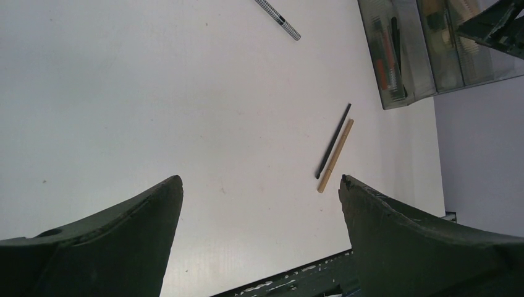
Am I, at my fingertips, closer than 860 mm to the tan pencil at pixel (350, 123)? Write 1 for yes and 0 for no.
Answer: 1
what sideways move puts the gripper in line with the houndstooth-patterned stick in millimetres?
Answer: 25 right
how far forward must the claw go to be level with the houndstooth-patterned stick
I need it in millimetres.
Answer: 299
